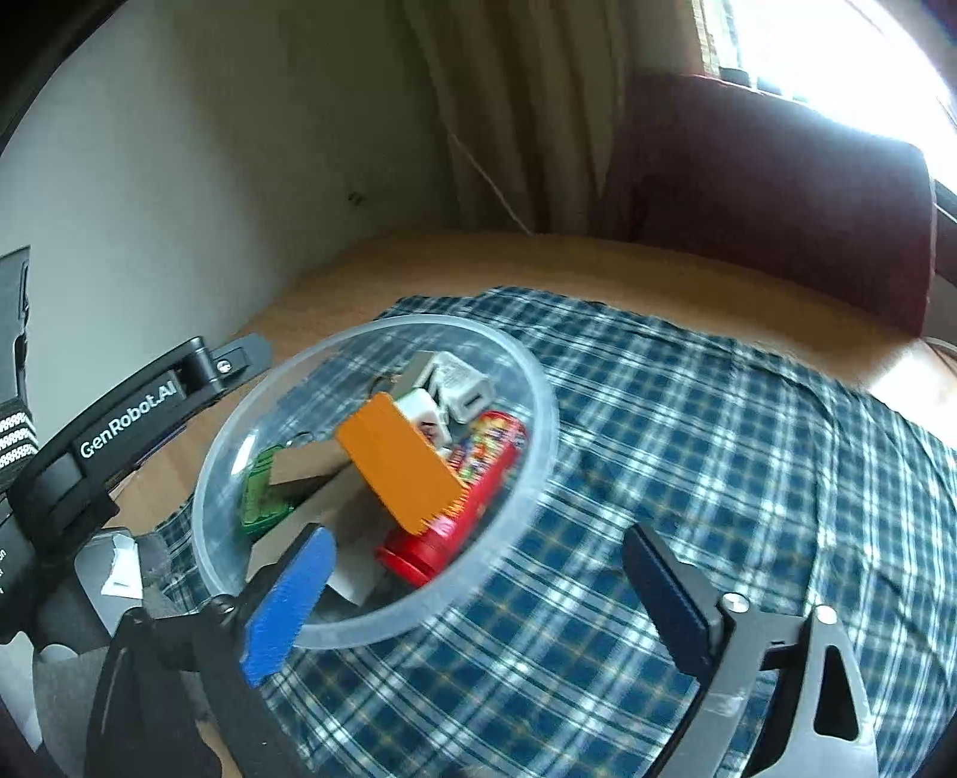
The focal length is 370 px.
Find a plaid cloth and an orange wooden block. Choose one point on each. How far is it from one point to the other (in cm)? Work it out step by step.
Plaid cloth: at (779, 479), depth: about 14.7 cm
Orange wooden block: at (413, 482), depth: about 14.7 cm
Gap across the image: about 18.7 cm
Depth gap = 14.7 - 14.7 = 0.0 cm
Straight-line distance = sqrt(gap across the image^2 + depth gap^2) = sqrt(18.7^2 + 0.0^2) = 18.7 cm
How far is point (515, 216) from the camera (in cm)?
60.0
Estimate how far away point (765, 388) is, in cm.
19.0
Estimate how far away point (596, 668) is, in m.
0.116
